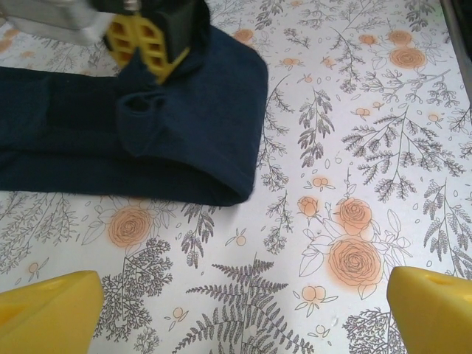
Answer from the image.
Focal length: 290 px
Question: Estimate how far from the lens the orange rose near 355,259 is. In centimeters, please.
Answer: 22.1 cm

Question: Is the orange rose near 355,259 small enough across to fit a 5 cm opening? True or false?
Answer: true

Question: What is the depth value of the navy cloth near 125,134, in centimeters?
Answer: 19.3 cm

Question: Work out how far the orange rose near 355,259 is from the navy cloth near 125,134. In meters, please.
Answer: 0.192 m

